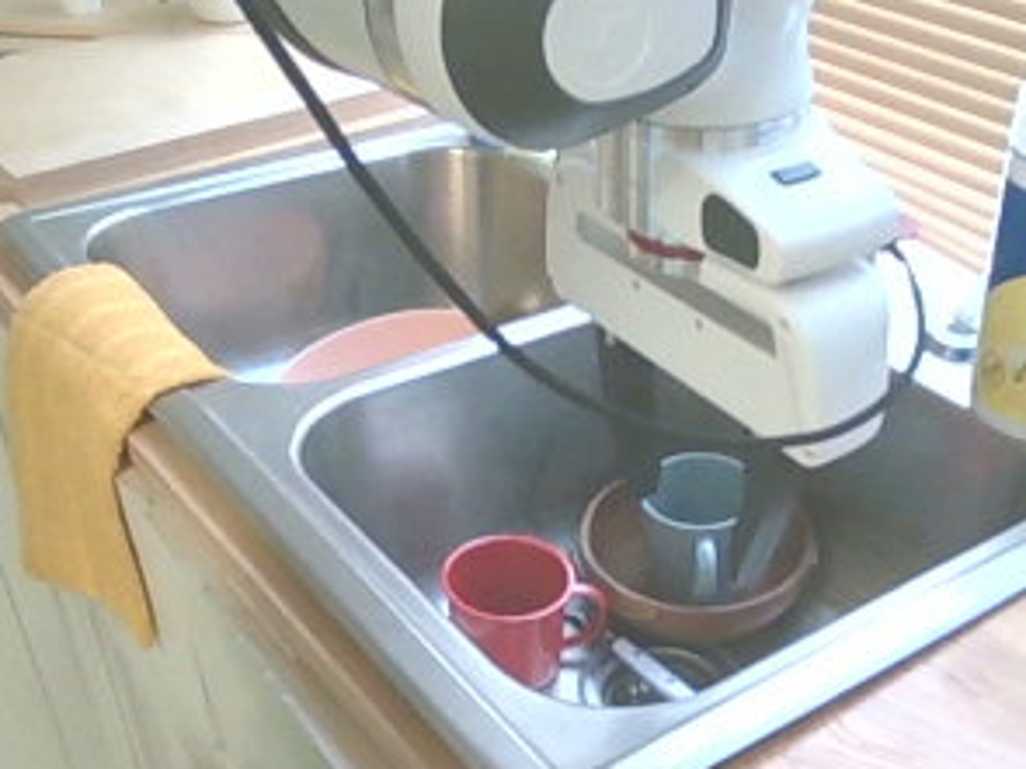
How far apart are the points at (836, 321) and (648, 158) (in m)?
0.095
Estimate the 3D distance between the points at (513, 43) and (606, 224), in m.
0.194
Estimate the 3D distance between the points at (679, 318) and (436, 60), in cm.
18.2
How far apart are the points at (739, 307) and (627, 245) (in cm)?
7.7
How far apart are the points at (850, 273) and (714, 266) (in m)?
0.053
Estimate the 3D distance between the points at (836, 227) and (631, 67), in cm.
10.1
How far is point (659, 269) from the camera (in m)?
0.591
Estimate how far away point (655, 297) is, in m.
0.596
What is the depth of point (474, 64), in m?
0.425
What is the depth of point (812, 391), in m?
0.524
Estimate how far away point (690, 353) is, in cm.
58.9
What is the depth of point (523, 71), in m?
0.426
